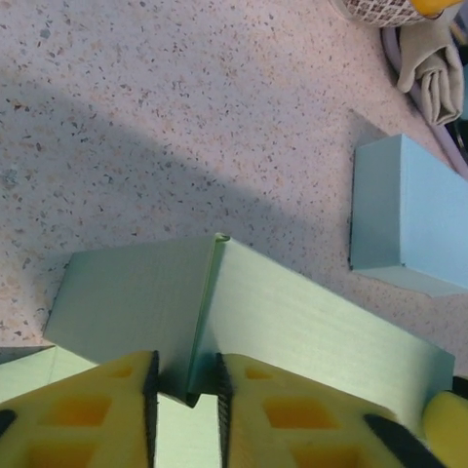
The side offset from the fingertips to the pale blue box at (415, 238) works out to 17 centimetres to the right.
Distance from the fingertips to the paper box at (190, 299): 2 centimetres.
For the TCP to aim directly at the cloth at (431, 60), the required in-plane correction is 21 centimetres to the right and 6 centimetres up.
